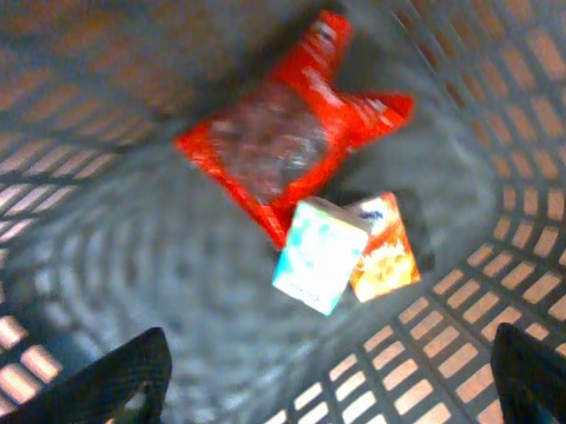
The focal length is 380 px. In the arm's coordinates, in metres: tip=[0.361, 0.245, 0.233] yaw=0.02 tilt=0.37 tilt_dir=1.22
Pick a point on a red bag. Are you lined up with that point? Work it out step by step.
Red bag: at (274, 145)
Where the gripper would land: (297, 232)
Error right in the image ≈ -0.016 m
Error up in the image ≈ 0.058 m
Image right, in the arm's axes = (cos(yaw), sin(yaw)) = (cos(0.02), sin(0.02)) = (1.000, 0.020)
Image up, in the arm's axes = (-sin(yaw), cos(yaw)) = (-0.020, 1.000)
Move = error right × image right + error up × image up = -0.016 × (1.000, 0.020) + 0.058 × (-0.020, 1.000) = (-0.017, 0.058) m
Target = tip + move = (0.361, 0.245) + (-0.017, 0.058) = (0.344, 0.303) m
Length of the move = √((-0.017)² + 0.058²) = 0.060 m
Lined up (within 0.02 m)? 0.060 ≥ 0.02, so no
